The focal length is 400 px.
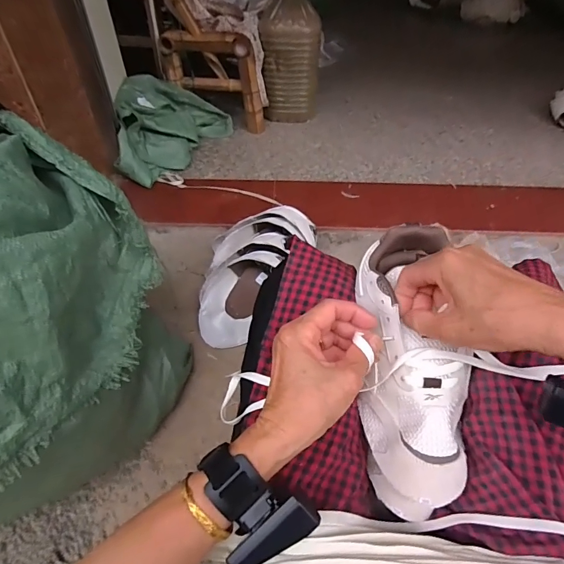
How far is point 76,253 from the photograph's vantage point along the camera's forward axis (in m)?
0.47

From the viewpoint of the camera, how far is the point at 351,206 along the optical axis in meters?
1.07

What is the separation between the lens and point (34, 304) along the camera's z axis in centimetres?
42.5

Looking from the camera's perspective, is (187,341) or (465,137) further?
(465,137)

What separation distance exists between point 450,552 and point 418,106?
149.5 cm

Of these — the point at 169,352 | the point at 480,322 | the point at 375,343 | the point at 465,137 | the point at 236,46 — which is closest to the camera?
the point at 480,322

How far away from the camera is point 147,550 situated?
266mm

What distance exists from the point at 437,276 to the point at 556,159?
1.21 m

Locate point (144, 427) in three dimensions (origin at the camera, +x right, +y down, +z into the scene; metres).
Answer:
(-0.244, 0.258, 0.709)

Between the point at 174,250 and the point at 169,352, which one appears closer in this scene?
the point at 169,352

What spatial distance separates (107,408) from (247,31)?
46.59 inches

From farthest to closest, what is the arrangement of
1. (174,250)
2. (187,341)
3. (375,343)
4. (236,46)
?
(236,46), (174,250), (187,341), (375,343)

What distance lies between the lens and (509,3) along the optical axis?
6.628 feet

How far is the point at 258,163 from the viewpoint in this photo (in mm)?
1224

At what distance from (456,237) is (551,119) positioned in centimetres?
77.0

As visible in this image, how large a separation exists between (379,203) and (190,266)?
0.53 metres

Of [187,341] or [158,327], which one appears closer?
[158,327]

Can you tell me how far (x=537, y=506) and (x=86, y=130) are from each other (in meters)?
1.13

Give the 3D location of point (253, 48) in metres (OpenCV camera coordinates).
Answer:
(-0.085, -0.710, 1.224)

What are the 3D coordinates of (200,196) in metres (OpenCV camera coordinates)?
(-0.228, -0.238, 1.121)

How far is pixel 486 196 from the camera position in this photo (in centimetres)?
109.0

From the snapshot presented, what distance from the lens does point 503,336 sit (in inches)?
10.59

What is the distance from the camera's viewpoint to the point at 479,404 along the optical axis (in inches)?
14.08
